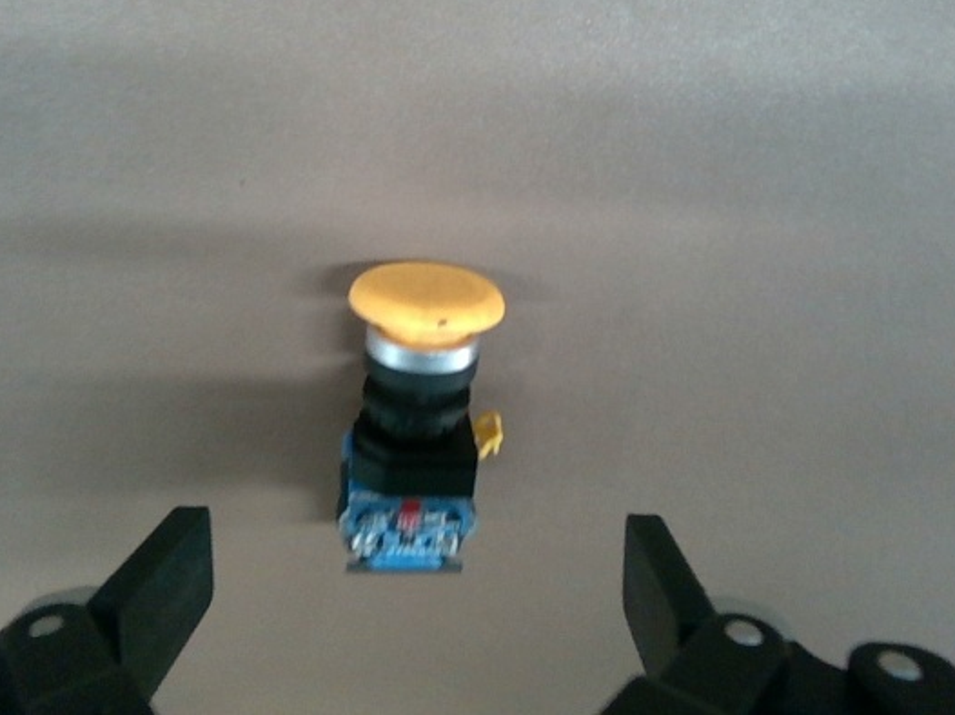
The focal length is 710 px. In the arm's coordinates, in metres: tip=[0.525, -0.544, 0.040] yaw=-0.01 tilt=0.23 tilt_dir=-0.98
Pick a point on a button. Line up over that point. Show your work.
Button: pixel (418, 412)
Where the gripper would land: (413, 510)
Error right in the picture ≈ 0.003 m
Error up in the picture ≈ 0.028 m
Picture right, in the arm's axes = (cos(yaw), sin(yaw)) = (cos(-0.01), sin(-0.01)) = (1.000, -0.010)
Picture up, in the arm's axes = (-sin(yaw), cos(yaw)) = (0.010, 1.000)
Move = error right × picture right + error up × picture up = 0.003 × (1.000, -0.010) + 0.028 × (0.010, 1.000) = (0.003, 0.028) m
New position = tip + move = (0.525, -0.544) + (0.003, 0.028) = (0.528, -0.516) m
Distance to move = √(0.003² + 0.028²) = 0.028 m
Lined up before moving (within 0.02 m)? 0.028 ≥ 0.02, so no
